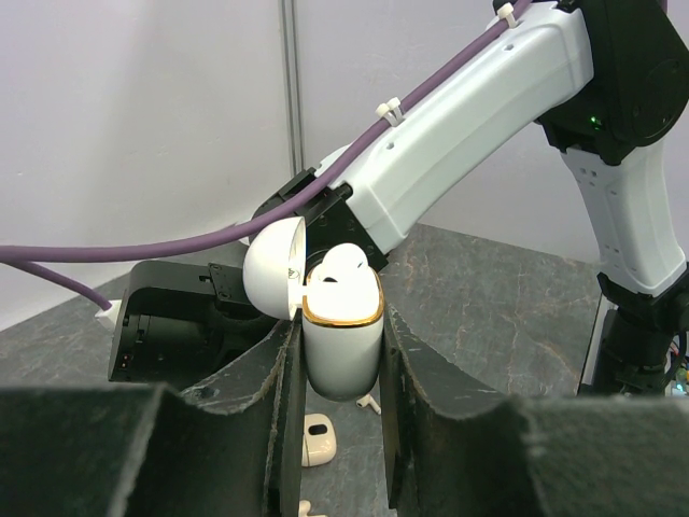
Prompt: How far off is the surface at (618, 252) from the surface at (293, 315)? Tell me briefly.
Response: Just about 39.7 cm.

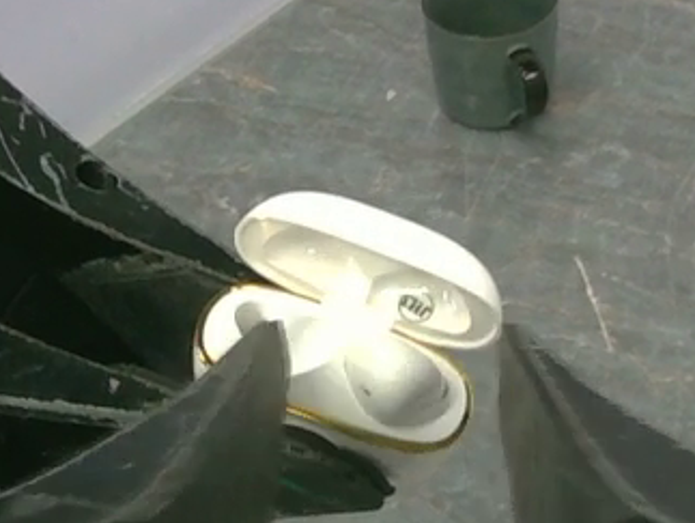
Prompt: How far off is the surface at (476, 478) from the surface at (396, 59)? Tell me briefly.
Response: Just about 34.5 cm.

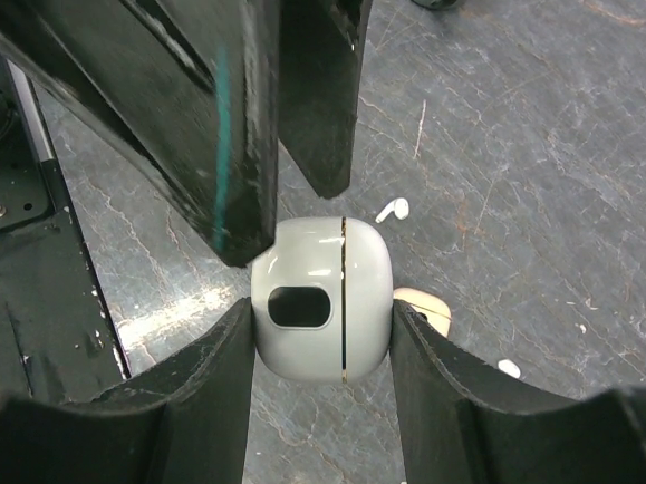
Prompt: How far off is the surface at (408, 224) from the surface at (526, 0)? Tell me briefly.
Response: Just about 32.5 cm.

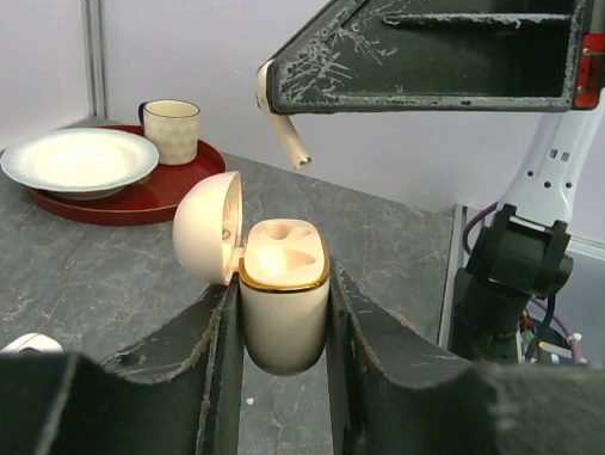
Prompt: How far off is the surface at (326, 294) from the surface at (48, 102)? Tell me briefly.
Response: Just about 88.7 cm.

